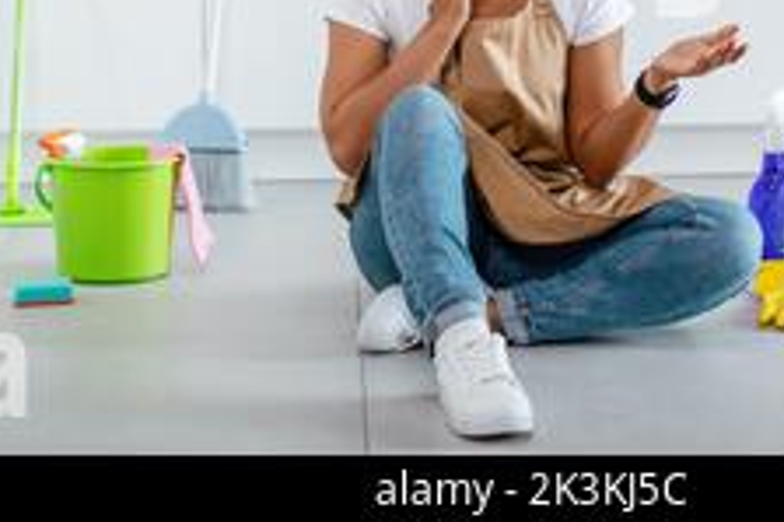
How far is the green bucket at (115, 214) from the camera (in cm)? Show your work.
Endpoints: (35, 190), (177, 190)
Actual span ~ 18.8 cm
Span in pixels = 177 - 35 = 142 px
Focal length ~ 2210 px
Depth = focal length * actual span / span in pixels = 2210 * 18.8 / 142 = 292.6 cm
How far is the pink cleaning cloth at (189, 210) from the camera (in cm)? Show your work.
Endpoints: (162, 144), (206, 261)
Actual span ~ 17.4 cm
Span in pixels = sqrt((206 - 162)**2 + (261 - 144)**2) = 125 px
Depth = focal length * actual span / span in pixels = 2210 * 17.4 / 125 = 307.6 cm
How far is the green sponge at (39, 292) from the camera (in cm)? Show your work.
Endpoints: (12, 295), (74, 290)
Actual span ~ 7.8 cm
Span in pixels = sqrt((74 - 12)**2 + (295 - 290)**2) = 62 px
Depth = focal length * actual span / span in pixels = 2210 * 7.8 / 62 = 278.0 cm
